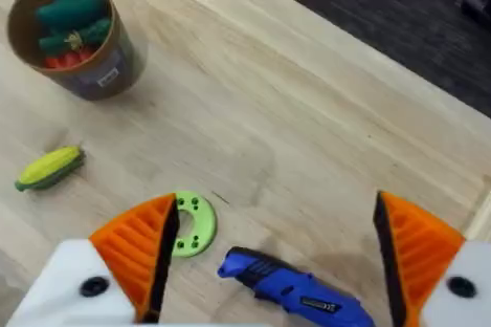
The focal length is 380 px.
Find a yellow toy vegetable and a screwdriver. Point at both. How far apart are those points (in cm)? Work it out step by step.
Yellow toy vegetable: at (52, 167), depth: about 51.7 cm
Screwdriver: at (283, 286), depth: about 47.2 cm
Difference in the image plane: about 34.3 cm
Depth difference = 51.7 - 47.2 = 4.5 cm
Distance = sqrt(difference in the image plane^2 + depth difference^2) = sqrt(34.3^2 + 4.5^2) = 34.6 cm
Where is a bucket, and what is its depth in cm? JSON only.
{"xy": [97, 79], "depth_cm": 51.8}
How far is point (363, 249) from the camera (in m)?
0.52
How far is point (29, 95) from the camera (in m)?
0.57
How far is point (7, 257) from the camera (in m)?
0.52
